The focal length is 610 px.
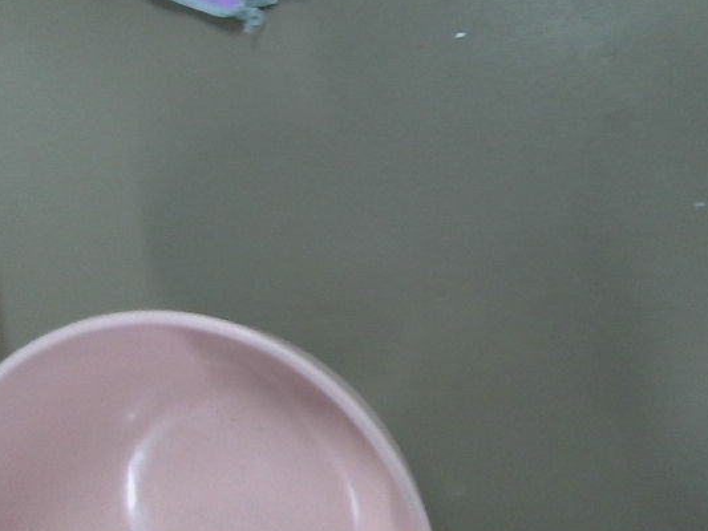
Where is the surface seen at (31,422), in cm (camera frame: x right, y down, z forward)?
(-10.7, 5.2, 21.0)

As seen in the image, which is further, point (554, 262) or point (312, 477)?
point (554, 262)

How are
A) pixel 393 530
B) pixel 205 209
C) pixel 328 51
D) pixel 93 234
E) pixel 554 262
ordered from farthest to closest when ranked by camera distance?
pixel 93 234, pixel 205 209, pixel 328 51, pixel 554 262, pixel 393 530

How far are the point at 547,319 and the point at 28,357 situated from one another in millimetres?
204

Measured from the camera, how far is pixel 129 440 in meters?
0.22

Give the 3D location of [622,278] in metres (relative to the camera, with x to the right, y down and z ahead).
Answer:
(0.117, 0.006, 0.263)

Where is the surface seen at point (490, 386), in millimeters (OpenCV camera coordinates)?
(63, 56, 282)

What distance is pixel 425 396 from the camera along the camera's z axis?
29.1cm

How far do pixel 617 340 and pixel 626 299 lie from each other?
1.8 centimetres

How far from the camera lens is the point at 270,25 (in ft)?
1.02

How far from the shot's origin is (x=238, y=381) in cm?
22.0

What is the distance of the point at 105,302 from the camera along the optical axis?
34.5 cm

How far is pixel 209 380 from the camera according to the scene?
0.22m

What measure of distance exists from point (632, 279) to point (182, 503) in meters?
0.20

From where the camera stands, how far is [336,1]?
299mm

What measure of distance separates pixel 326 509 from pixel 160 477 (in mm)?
60

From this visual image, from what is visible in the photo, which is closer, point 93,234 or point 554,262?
point 554,262

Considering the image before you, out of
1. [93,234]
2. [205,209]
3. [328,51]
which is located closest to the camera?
[328,51]

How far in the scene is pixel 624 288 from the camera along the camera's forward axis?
10.36 inches

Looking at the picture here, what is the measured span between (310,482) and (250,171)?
16.3cm

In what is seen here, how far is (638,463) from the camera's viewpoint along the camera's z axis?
0.26 meters

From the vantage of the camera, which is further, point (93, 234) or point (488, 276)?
point (93, 234)

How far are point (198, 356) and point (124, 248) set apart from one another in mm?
151
